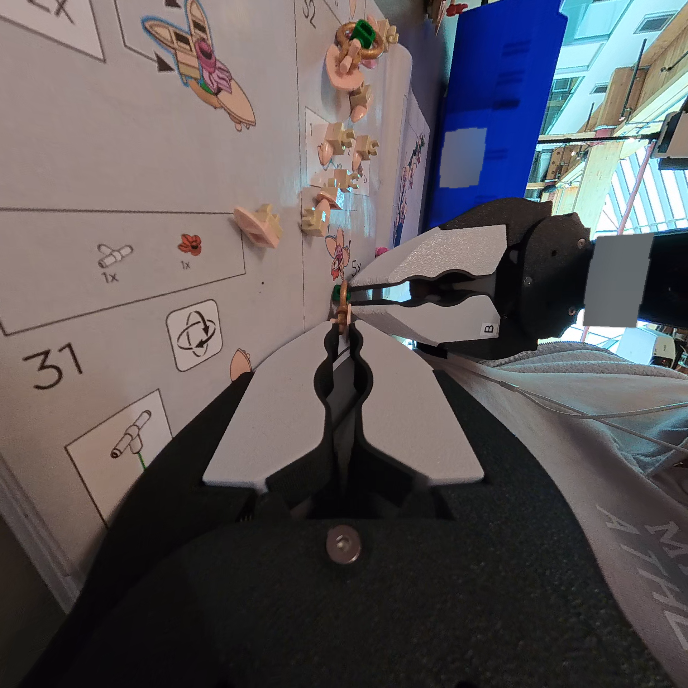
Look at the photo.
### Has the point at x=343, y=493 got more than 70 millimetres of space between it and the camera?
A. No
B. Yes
B

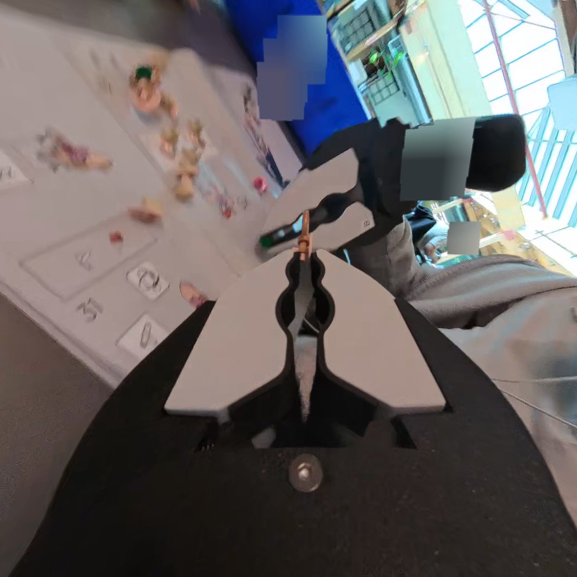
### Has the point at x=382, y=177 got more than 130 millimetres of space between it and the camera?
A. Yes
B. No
A

